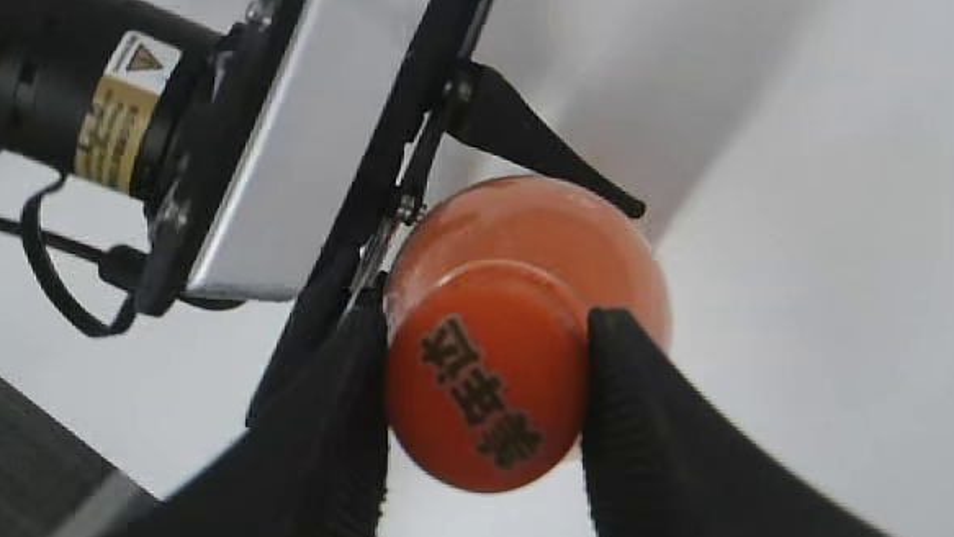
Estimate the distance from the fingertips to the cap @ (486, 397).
About 1.5 cm
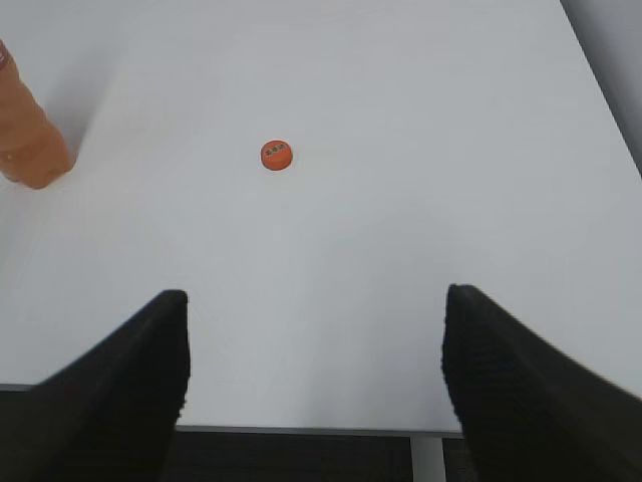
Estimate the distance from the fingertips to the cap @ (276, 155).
About 34.6 cm
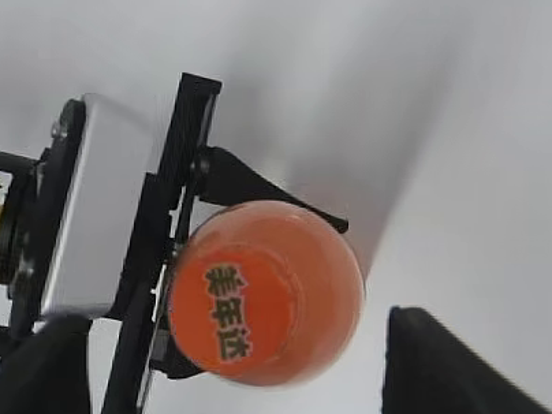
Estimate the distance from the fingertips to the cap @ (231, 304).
About 3.1 cm
